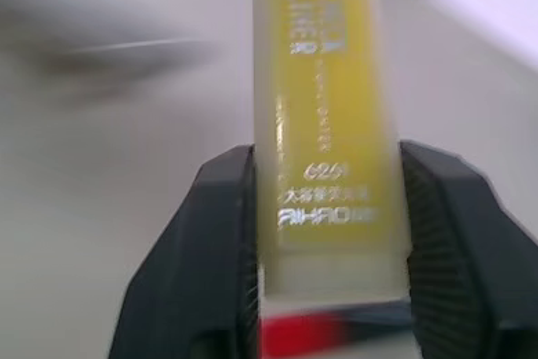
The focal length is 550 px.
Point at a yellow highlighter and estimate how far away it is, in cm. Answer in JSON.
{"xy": [327, 64], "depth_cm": 9.5}
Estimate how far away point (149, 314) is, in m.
0.062
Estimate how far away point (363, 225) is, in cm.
8.4
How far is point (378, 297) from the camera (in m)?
0.083
